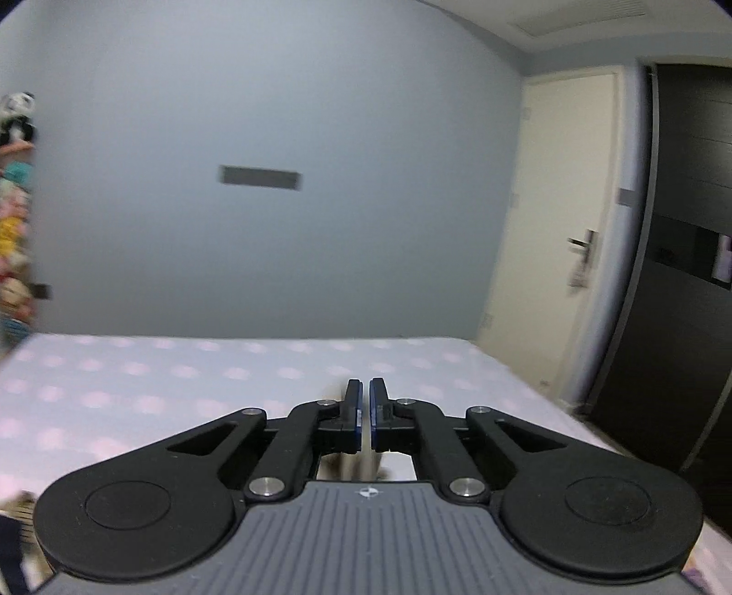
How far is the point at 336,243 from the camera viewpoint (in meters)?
1.911

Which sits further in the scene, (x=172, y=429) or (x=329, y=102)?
(x=329, y=102)

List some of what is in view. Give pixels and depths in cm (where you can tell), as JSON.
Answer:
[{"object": "bed", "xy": [137, 389], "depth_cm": 69.5}, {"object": "cream door", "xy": [558, 229], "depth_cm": 197.7}, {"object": "dark wardrobe", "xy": [686, 275]}]

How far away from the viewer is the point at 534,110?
2.041 metres

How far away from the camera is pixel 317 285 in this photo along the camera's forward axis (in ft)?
6.409

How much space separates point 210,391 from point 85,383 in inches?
13.77

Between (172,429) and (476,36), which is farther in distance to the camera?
(476,36)

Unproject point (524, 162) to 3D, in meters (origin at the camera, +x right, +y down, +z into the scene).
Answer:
(1.216, -1.118, 2.205)

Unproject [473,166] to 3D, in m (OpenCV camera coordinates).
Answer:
(0.731, -0.949, 2.023)

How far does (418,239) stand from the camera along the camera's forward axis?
206.8cm

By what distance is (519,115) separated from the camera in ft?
6.585

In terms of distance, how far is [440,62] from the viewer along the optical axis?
5.598 feet

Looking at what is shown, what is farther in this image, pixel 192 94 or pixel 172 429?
pixel 192 94

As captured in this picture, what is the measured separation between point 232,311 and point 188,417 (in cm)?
125.3

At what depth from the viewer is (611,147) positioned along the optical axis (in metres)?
1.515

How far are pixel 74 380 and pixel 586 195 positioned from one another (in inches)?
101.79

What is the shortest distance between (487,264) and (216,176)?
5.991ft

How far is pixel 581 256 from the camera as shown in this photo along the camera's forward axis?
5.985 ft
